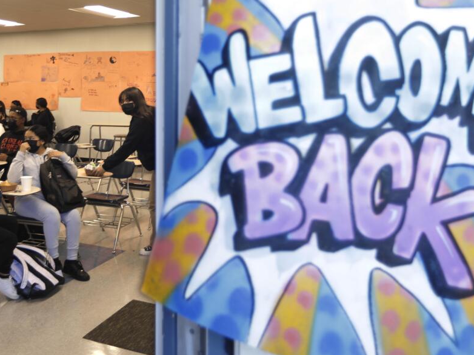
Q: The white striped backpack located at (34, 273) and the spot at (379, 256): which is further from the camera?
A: white striped backpack located at (34, 273)
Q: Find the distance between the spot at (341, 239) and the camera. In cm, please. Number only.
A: 239.4
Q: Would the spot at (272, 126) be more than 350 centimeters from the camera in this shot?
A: No.
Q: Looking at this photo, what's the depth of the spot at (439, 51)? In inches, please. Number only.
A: 92.8
